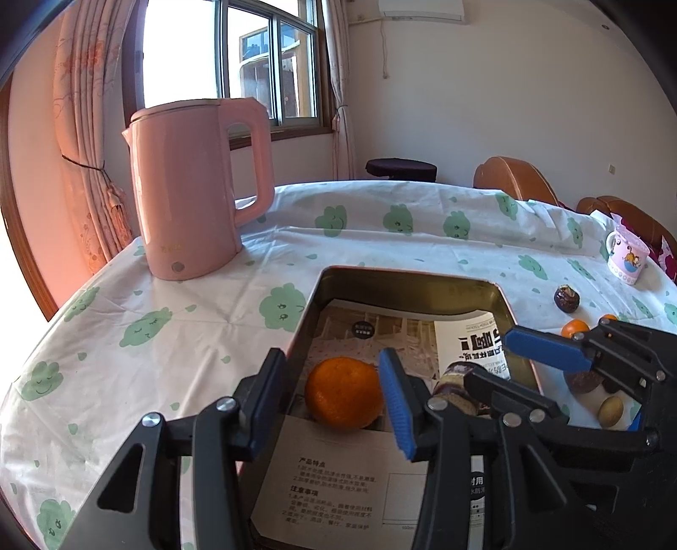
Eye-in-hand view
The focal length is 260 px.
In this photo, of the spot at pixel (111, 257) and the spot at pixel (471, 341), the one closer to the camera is the spot at pixel (471, 341).
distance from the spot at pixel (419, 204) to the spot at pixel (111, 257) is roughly 34.0 in
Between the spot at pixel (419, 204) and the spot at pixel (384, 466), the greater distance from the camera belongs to the spot at pixel (419, 204).
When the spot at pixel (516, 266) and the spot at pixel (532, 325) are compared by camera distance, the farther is the spot at pixel (516, 266).
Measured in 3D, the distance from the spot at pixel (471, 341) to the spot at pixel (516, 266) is 7.3 in.
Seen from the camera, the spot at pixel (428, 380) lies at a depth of 6.6 in.
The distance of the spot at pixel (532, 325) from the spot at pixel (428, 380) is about 5.4 in.
